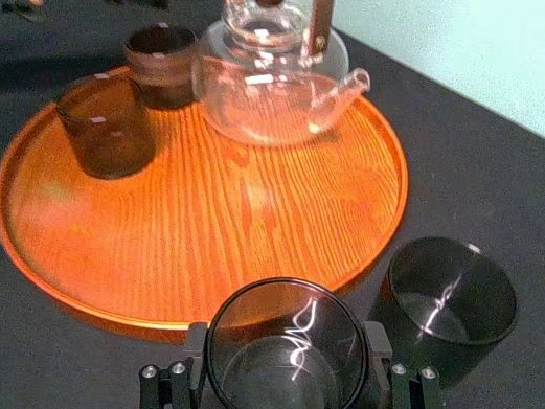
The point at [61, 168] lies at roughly thirty-five centimetres from the camera.
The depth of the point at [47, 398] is twenty-two centimetres.
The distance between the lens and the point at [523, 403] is twenty-two centimetres.
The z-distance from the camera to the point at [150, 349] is twenty-four centimetres.
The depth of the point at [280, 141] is thirty-six centimetres.
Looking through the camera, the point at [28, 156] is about thirty-six centimetres away.
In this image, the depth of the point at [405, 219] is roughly thirty-two centimetres.
